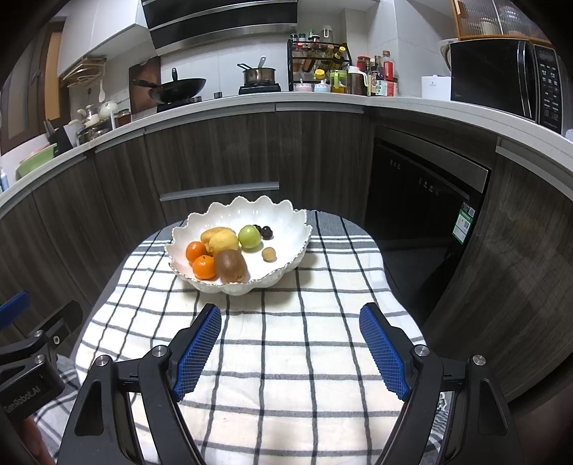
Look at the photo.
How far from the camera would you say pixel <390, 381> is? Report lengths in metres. 0.069m.
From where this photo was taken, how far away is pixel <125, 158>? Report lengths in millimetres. 772mm.
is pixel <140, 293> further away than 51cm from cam No.
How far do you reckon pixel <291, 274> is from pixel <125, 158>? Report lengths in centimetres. 97.9cm.
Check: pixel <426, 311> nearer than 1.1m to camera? Yes.
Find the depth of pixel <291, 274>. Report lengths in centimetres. 40.3cm.
